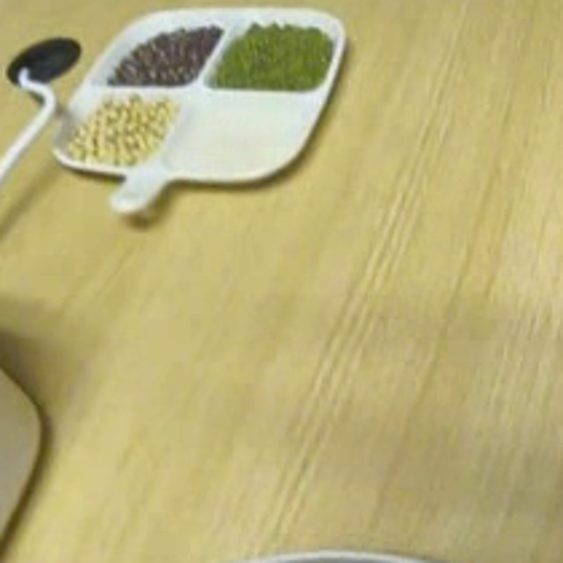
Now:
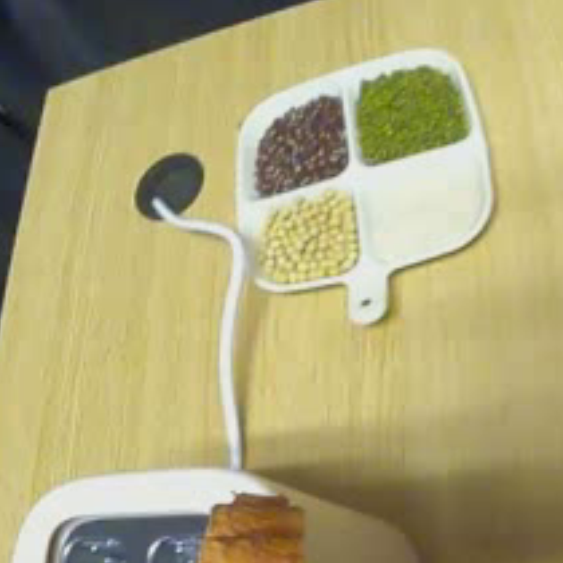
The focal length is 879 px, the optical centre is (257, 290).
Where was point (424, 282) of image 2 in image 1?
[201, 204]
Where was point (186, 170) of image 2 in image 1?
[66, 52]
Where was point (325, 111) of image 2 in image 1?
[206, 37]
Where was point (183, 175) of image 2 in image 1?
[61, 56]
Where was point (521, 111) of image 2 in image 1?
[382, 90]
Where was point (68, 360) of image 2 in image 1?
out of view
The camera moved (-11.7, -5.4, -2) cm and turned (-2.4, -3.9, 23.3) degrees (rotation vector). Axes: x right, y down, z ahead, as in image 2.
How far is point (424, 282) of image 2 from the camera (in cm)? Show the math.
Same point in image 1: (201, 204)
Lens distortion: too large to triangulate
Estimated depth ≈ 49.1 cm
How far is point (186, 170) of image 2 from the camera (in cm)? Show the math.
Same point in image 1: (66, 52)
Lens distortion: too large to triangulate
Estimated depth ≈ 62.9 cm
